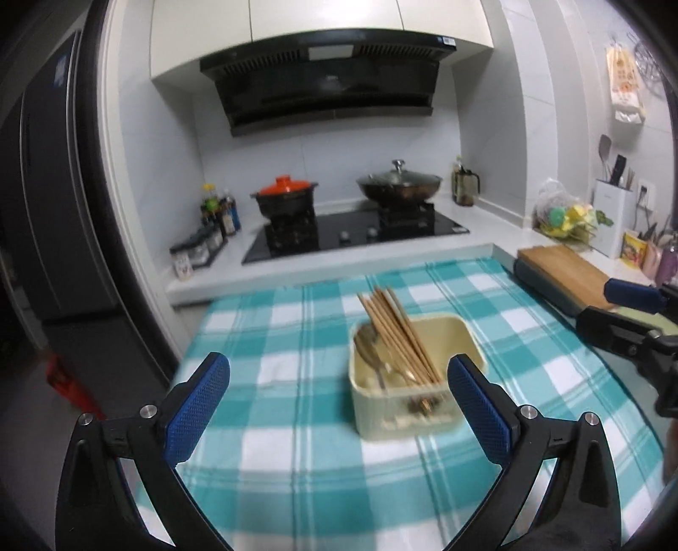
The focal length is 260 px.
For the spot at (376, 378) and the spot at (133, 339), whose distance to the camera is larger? the spot at (133, 339)
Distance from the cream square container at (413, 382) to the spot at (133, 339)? 0.886 meters
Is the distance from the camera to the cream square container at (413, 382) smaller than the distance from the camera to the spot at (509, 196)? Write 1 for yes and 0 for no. 1
